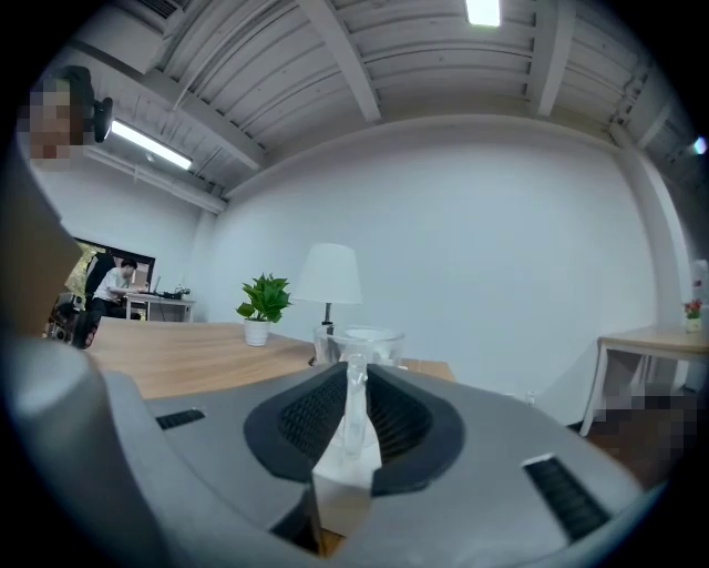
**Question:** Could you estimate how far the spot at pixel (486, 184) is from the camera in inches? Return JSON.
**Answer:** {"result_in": 35.3}

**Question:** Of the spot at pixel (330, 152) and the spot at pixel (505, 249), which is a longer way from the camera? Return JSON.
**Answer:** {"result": "spot at pixel (330, 152)"}

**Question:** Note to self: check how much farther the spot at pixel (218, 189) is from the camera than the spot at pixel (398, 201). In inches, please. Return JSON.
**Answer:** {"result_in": 54.0}

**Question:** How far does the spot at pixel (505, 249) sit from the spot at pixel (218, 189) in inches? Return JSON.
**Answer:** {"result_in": 171.6}

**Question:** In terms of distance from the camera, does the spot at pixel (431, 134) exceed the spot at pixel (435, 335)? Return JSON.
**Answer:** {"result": true}

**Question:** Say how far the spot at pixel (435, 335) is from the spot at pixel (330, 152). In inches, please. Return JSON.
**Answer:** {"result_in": 77.5}

